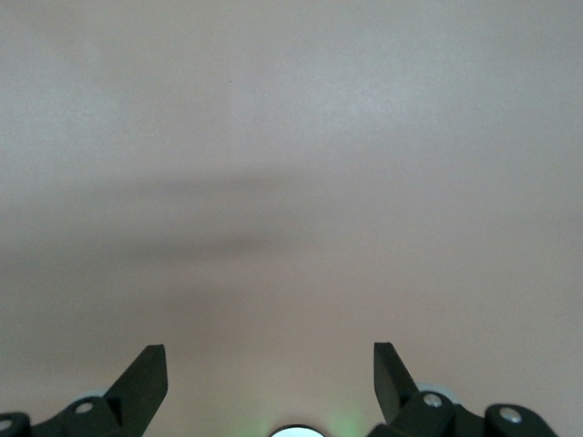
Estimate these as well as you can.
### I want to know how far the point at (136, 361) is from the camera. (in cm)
13.2 centimetres

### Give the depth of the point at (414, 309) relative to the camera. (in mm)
655 millimetres

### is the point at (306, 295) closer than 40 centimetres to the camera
no

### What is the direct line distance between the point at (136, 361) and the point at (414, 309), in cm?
60.6 centimetres

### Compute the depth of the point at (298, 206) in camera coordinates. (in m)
0.612 metres

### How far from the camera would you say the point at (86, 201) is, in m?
0.616 metres

